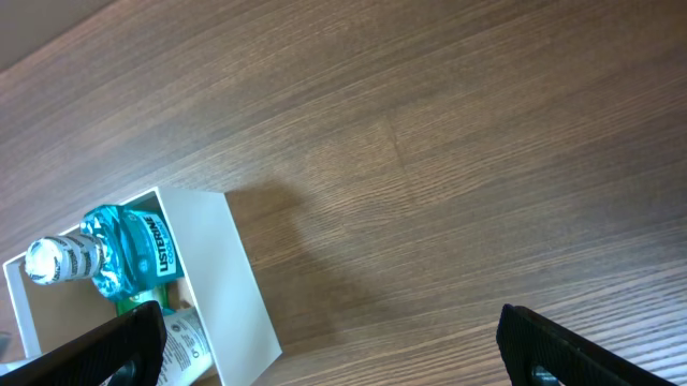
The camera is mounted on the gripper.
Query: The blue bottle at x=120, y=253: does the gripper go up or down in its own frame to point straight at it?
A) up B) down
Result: B) down
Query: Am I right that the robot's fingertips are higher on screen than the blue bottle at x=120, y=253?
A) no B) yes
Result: A) no
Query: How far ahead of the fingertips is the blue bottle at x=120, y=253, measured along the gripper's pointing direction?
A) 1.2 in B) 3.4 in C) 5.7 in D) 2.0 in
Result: C) 5.7 in
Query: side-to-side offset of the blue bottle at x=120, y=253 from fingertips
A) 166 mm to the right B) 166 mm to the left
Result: B) 166 mm to the left
